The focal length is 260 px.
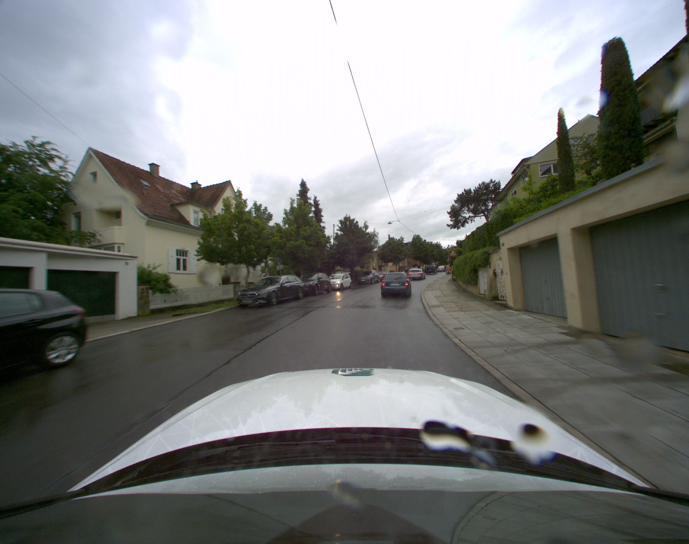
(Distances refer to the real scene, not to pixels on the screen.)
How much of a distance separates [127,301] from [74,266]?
2.45 metres

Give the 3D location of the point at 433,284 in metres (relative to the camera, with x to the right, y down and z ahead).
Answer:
(7.06, 1.16, 21.66)

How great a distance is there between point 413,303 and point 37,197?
21.3 m

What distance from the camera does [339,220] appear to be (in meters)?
33.8

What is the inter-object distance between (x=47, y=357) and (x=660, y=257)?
1014 cm

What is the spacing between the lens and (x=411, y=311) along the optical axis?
9.65 m

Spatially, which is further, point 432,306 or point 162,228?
point 162,228

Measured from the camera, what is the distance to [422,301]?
12079mm

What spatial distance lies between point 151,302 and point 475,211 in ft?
142

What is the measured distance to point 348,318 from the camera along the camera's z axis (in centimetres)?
838

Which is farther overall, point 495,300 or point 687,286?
point 495,300

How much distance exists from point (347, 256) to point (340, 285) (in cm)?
1219

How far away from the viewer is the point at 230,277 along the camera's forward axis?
2172 cm

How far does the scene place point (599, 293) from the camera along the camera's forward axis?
523 centimetres

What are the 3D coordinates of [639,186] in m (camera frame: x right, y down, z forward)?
(4.46, -1.27, 3.96)

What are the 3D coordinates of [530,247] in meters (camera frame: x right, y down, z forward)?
(5.40, -0.68, 7.70)

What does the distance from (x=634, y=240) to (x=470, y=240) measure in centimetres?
1162

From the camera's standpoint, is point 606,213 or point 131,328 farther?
point 131,328

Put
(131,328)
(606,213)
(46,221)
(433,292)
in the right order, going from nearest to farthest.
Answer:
1. (606,213)
2. (131,328)
3. (433,292)
4. (46,221)

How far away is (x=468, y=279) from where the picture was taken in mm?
12985

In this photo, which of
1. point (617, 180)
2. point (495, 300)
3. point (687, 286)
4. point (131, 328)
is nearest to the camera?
point (687, 286)

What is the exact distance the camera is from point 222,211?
14056 mm

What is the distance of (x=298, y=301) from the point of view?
14.2m
